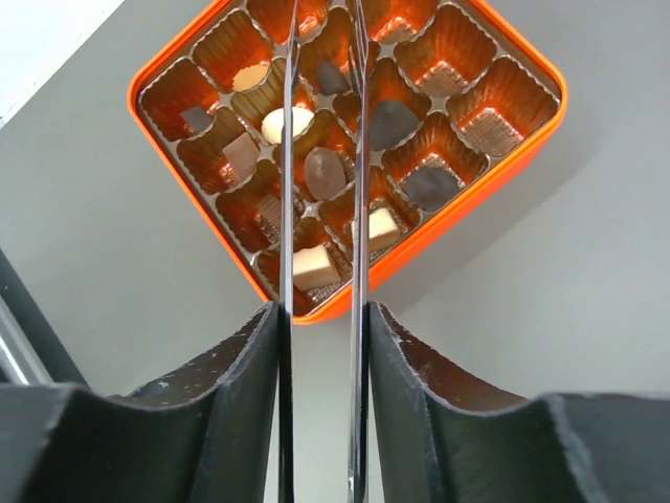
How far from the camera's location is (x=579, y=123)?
24.2 cm

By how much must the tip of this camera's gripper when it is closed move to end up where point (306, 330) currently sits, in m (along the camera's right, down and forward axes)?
(-0.015, 0.028, 0.113)

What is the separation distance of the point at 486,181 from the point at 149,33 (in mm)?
281

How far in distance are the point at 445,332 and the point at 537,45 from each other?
0.19 metres

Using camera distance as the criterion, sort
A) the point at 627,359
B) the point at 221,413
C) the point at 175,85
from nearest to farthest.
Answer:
the point at 221,413 < the point at 627,359 < the point at 175,85

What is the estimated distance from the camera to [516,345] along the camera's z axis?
9.25 inches

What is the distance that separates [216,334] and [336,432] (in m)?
0.10

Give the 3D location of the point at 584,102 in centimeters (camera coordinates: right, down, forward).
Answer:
(14.9, -9.1, 24.2)

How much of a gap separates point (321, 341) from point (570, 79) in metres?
0.22

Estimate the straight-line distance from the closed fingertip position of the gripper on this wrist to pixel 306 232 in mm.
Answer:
90

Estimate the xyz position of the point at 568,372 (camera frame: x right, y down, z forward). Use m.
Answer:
(0.131, 0.066, 0.227)

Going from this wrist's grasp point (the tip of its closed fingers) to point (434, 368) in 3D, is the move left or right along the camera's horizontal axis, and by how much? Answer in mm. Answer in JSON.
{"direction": "right", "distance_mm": 25}

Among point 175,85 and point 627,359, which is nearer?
point 627,359

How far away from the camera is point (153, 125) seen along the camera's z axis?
242 mm

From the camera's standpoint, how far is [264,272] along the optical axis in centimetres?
22.2

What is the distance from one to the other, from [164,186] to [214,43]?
0.10 metres

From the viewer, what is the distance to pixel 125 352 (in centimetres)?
28.7

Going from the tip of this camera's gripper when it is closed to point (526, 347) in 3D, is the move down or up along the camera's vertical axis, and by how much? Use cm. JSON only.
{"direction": "down", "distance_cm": 3.3}

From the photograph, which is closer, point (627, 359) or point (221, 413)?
point (221, 413)

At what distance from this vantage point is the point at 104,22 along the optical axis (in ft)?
1.07

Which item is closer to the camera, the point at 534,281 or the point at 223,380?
the point at 223,380

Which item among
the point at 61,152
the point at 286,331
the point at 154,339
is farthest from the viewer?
the point at 61,152

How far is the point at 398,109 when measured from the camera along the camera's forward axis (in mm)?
239

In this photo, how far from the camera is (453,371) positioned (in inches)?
3.44

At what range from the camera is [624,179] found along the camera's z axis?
23.3cm

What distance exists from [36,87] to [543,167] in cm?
38.9

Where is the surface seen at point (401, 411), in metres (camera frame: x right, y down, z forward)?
(0.013, 0.031, 0.081)
